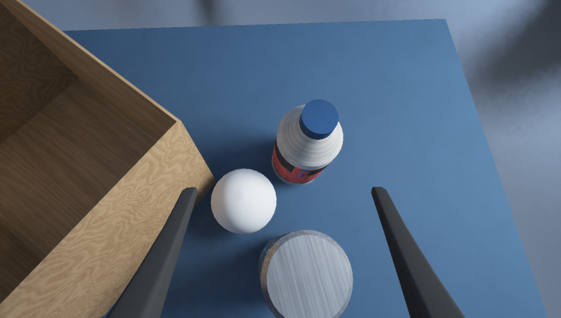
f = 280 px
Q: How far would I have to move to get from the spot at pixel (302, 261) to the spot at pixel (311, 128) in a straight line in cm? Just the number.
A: 9.8
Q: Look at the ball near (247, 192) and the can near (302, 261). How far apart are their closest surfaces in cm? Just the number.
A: 1.6
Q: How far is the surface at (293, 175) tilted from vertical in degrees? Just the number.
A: 0
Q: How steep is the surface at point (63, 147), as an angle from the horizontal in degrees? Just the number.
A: 0
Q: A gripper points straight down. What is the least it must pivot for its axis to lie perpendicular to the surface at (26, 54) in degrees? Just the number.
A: 90
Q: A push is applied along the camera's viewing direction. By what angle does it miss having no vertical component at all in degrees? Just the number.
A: 73
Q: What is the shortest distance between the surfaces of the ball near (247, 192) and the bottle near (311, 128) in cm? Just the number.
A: 1.7
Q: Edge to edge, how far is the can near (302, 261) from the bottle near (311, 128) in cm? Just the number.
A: 5.7
